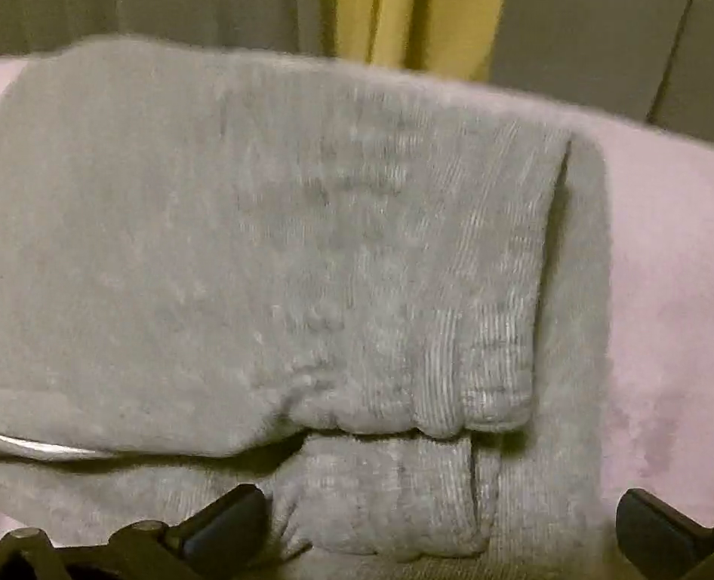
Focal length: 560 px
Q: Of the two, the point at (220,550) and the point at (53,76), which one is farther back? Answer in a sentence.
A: The point at (53,76) is the more distant one.
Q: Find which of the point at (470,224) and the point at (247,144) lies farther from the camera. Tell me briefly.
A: Farther: the point at (247,144)
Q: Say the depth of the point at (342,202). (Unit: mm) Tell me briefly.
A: Roughly 207 mm from the viewpoint.
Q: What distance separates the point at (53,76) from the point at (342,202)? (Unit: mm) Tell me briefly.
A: 241 mm or so.
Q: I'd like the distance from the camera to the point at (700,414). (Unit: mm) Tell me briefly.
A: About 219 mm from the camera.
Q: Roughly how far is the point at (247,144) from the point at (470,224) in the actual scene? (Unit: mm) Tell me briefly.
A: About 116 mm apart.
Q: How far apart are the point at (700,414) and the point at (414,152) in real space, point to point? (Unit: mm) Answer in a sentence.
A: The distance is about 174 mm.
